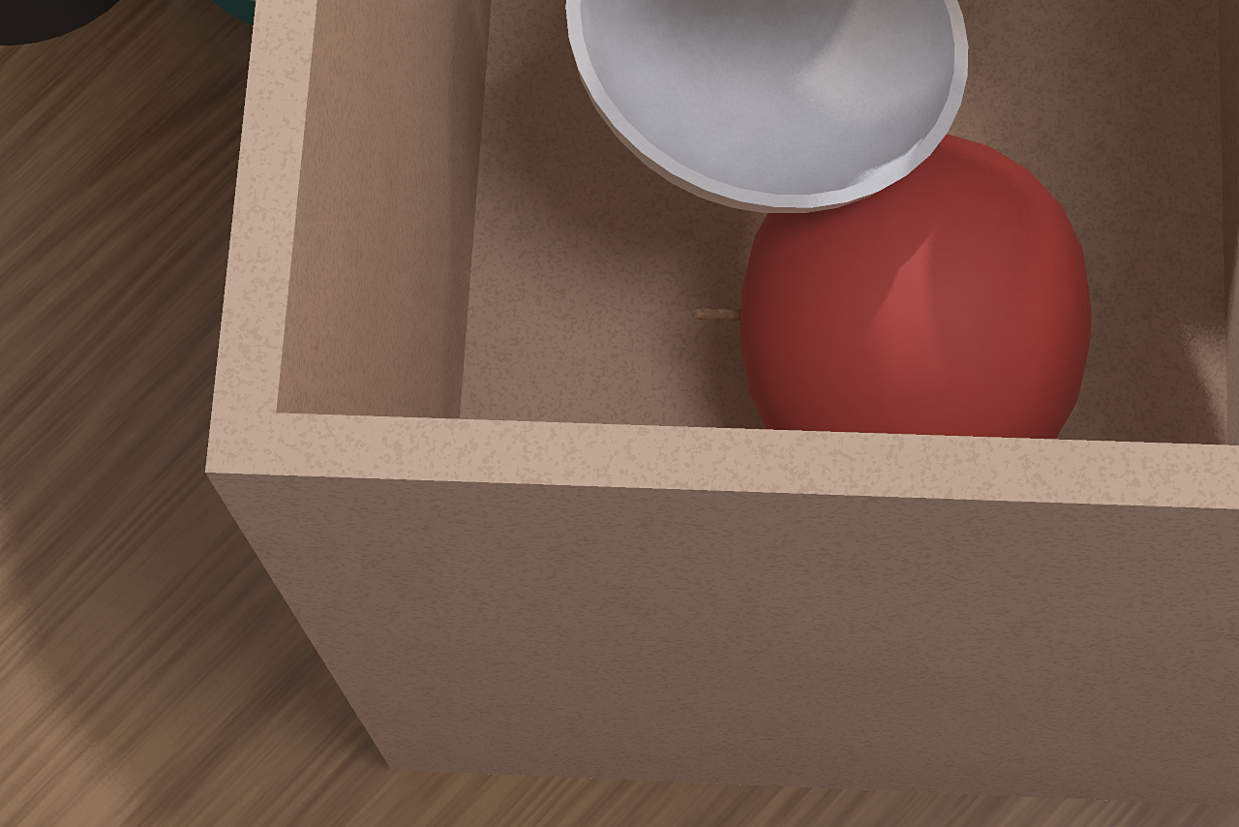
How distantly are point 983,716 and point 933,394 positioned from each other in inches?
2.74

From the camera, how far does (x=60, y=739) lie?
2.048 ft

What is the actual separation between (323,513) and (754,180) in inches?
6.95

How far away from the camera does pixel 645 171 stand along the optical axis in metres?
0.661

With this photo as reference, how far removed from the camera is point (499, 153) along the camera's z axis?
26.16 inches

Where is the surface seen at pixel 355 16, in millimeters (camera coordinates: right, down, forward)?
(-46, -69, 474)

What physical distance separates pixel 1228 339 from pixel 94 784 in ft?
0.928

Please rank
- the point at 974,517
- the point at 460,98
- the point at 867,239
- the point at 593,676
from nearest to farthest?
the point at 974,517 → the point at 593,676 → the point at 867,239 → the point at 460,98

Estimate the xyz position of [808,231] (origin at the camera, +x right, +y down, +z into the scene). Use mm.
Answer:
(40, -38, 573)

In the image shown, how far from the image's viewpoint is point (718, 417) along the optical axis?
639 mm

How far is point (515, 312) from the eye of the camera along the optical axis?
650 millimetres

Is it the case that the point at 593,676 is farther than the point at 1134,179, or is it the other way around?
the point at 1134,179

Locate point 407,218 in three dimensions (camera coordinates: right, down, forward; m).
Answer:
(-0.043, -0.039, 0.546)

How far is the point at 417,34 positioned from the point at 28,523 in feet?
0.556

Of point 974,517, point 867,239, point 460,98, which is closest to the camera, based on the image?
point 974,517

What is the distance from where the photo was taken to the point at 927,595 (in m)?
0.454

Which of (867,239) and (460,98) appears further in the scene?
(460,98)

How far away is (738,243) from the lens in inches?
25.73

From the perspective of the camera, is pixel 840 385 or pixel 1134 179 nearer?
pixel 840 385

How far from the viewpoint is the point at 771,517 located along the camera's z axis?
0.417 m

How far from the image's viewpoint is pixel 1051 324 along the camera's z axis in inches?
22.38

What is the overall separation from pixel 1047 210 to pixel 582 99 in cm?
13.9

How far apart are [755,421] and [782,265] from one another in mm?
71
